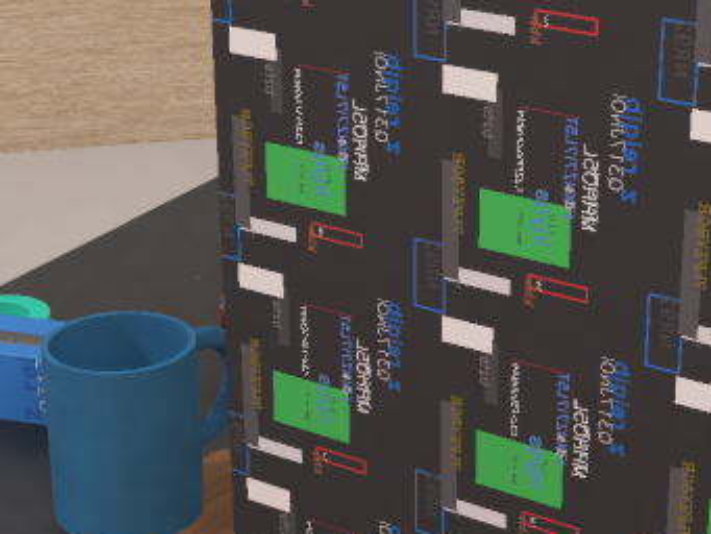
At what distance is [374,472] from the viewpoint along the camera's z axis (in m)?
0.585

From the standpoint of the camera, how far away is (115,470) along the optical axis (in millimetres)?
785

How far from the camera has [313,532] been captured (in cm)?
60.9

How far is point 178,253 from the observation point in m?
1.111

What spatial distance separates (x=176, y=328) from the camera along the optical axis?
81.7 cm

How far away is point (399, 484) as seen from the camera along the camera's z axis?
58.1 cm

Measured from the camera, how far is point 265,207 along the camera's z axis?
577mm

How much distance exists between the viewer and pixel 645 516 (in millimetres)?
530
